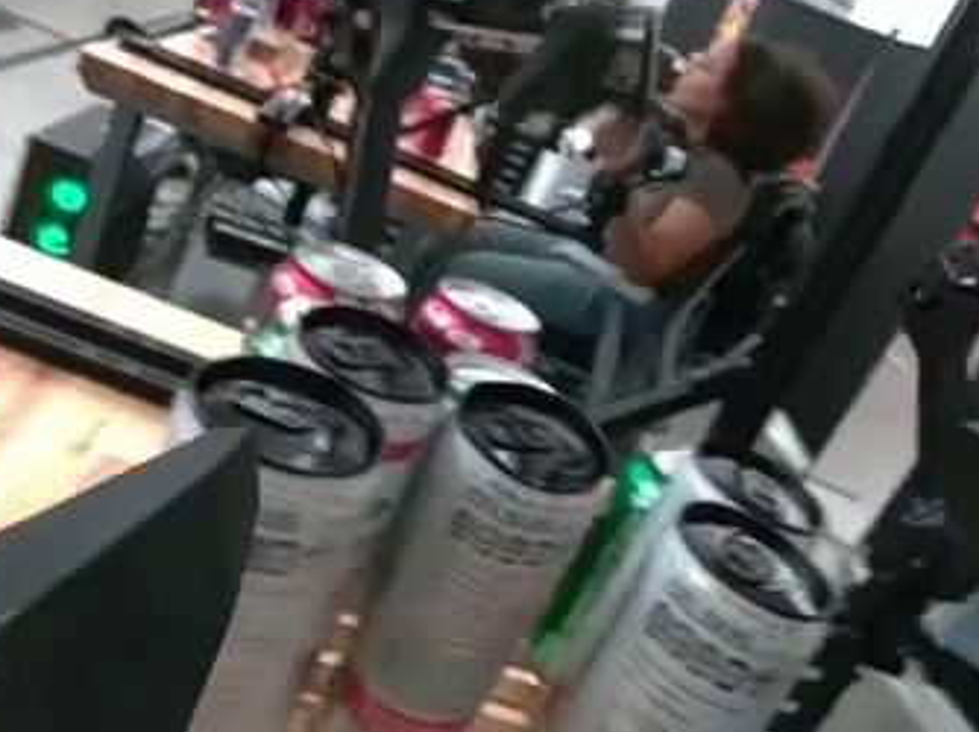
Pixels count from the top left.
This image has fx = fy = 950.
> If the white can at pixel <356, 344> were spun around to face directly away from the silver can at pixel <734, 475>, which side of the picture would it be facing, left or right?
left
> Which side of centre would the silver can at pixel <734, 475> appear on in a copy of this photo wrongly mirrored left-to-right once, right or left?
left
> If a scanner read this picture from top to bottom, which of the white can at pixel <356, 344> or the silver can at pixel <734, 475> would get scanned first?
the white can
